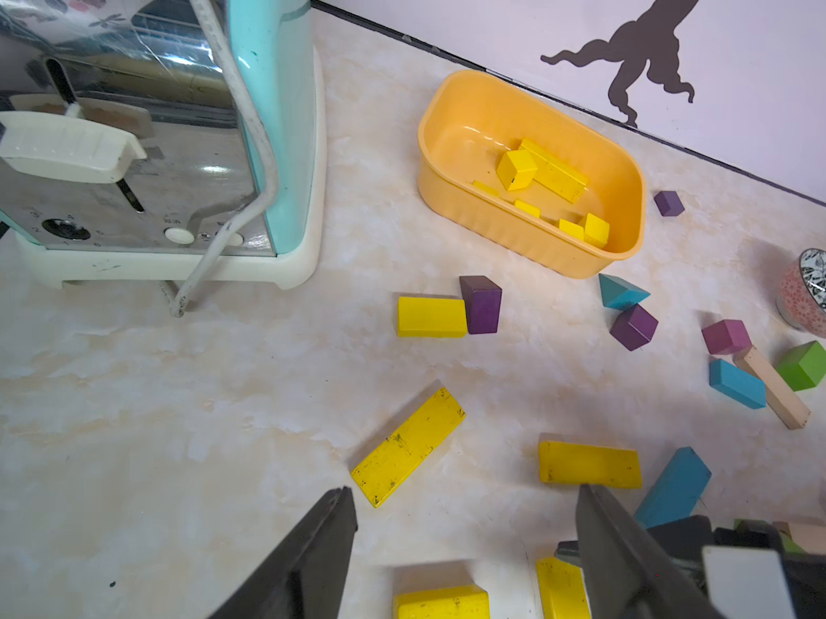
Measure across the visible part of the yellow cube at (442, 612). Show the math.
Actual size ≈ 6.0 cm
Edges: (394, 612), (489, 612)
Apparent size = 489 - 394 = 95 px
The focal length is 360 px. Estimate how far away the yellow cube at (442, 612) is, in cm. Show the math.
Depth = focal length * actual size / apparent size = 360 * 6.0 / 95 = 22.7 cm
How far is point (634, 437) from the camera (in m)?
0.34
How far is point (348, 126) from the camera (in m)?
0.39
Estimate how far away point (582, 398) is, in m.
0.34
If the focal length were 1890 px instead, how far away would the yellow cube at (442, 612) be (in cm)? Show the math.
Depth = focal length * actual size / apparent size = 1890 * 6.0 / 95 = 119.4 cm
